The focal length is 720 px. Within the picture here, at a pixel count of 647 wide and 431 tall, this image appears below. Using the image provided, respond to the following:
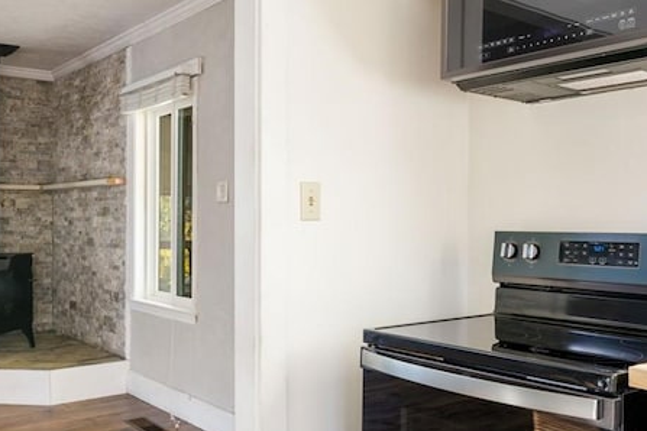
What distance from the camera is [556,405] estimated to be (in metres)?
1.30

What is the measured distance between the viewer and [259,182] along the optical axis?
1.85 meters

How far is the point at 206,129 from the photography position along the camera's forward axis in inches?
158

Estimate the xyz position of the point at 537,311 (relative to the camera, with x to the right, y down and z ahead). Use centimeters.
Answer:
(58, 26, 191)

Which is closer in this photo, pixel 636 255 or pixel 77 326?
pixel 636 255

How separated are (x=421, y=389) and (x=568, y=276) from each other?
1.72 feet

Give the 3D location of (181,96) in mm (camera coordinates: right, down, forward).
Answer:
(-796, -672, 4105)

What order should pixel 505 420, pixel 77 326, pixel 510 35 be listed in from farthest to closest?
1. pixel 77 326
2. pixel 510 35
3. pixel 505 420

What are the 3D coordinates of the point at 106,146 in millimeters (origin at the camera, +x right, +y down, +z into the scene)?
(-1520, -481, 5137)

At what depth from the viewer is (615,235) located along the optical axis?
5.76 feet

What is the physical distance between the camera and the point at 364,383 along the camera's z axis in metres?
1.80

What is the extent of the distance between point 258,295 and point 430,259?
2.05 feet

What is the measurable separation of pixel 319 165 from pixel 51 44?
12.6 feet

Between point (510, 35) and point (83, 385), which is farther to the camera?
point (83, 385)

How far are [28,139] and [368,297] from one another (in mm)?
4847

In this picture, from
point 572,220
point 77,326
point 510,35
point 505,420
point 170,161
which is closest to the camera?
point 505,420

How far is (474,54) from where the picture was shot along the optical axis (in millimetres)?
1770

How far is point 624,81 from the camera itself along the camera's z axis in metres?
1.75

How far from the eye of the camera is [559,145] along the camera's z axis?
203 cm

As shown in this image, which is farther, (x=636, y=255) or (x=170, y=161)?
(x=170, y=161)

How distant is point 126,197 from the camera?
482cm

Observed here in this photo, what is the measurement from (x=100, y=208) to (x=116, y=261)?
0.48 metres

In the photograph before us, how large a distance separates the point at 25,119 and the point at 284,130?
190 inches
